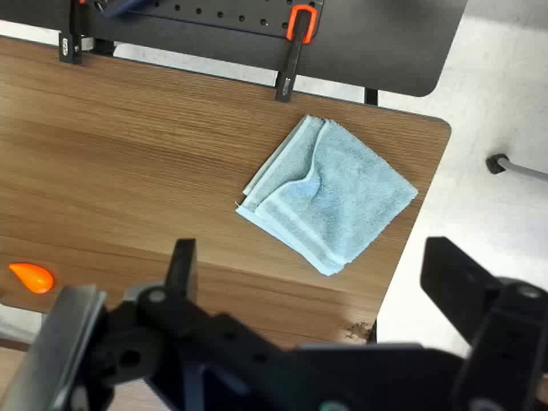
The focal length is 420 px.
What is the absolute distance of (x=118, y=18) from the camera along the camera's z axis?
0.493 m

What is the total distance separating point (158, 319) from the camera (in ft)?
0.335

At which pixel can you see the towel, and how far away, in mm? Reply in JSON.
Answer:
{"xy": [350, 188], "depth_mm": 563}

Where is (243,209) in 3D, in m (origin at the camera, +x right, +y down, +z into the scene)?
(-0.044, 0.005, 0.595)

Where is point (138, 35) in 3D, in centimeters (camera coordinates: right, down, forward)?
(-16.6, -20.8, 50.3)

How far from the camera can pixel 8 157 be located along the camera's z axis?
23.01 inches

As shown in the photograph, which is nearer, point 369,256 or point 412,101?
point 369,256

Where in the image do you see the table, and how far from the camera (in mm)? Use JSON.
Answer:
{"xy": [105, 160], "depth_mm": 579}

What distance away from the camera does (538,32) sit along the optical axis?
1070mm

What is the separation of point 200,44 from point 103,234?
12.70 inches

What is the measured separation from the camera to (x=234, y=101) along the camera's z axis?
0.541 m

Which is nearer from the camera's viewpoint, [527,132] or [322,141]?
[322,141]

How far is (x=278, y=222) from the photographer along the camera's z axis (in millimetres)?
591

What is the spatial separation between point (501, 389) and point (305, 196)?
1.647 feet

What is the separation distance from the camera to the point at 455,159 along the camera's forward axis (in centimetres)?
119.7

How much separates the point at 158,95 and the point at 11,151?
24.1 centimetres

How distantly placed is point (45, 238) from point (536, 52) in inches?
46.64

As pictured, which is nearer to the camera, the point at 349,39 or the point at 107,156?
the point at 349,39

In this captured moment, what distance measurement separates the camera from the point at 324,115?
21.43 inches
